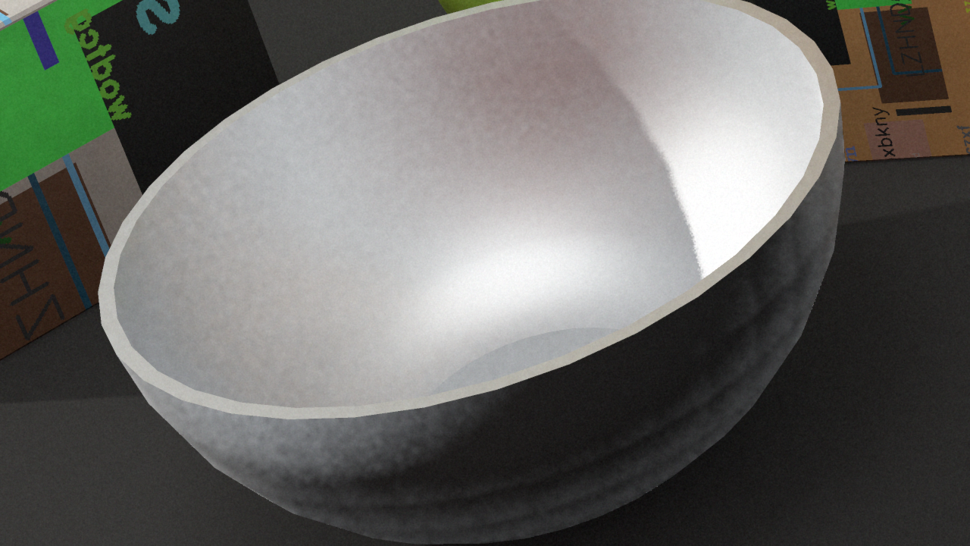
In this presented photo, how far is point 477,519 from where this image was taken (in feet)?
1.534

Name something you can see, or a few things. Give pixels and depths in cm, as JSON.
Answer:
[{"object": "bowl", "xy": [488, 263], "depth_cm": 56.1}]

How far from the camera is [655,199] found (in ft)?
1.808

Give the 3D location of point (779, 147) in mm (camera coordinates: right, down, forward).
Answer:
(55, -24, 524)

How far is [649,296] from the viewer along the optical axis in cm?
54.6

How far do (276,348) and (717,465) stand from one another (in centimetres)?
9.3

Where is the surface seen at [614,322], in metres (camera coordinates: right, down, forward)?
(0.025, 0.010, 0.545)

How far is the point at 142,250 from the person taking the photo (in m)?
0.523

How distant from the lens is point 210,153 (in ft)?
1.781

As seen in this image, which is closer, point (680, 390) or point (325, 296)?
point (680, 390)

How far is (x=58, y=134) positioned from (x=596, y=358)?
197 millimetres

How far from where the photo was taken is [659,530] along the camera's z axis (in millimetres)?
493

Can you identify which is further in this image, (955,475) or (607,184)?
(607,184)

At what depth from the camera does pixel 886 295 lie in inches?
21.01

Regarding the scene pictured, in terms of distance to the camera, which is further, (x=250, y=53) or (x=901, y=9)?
(x=250, y=53)

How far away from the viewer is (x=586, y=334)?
1.787 ft

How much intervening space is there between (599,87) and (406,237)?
4.9 cm

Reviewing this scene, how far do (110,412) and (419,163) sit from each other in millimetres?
84
